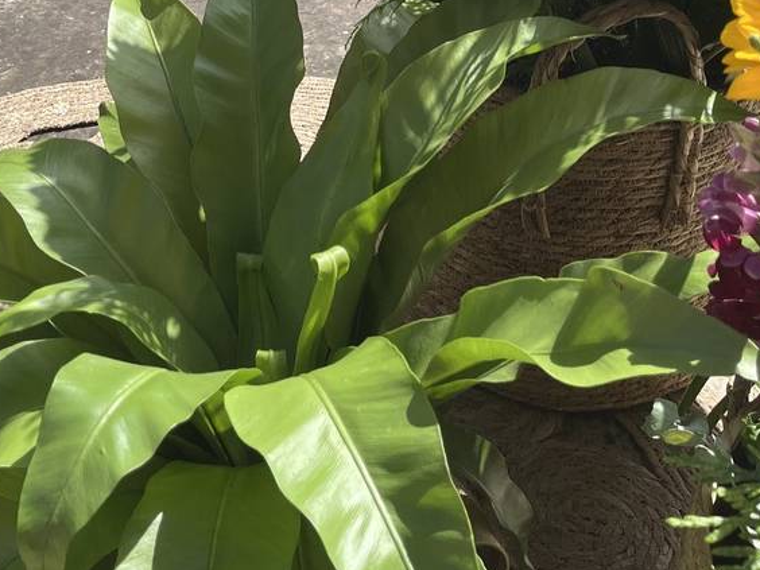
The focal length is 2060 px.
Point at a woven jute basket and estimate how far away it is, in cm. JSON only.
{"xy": [596, 212], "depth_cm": 158.5}
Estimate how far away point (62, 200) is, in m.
1.563
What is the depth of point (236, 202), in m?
1.610
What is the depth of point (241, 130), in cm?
160.5
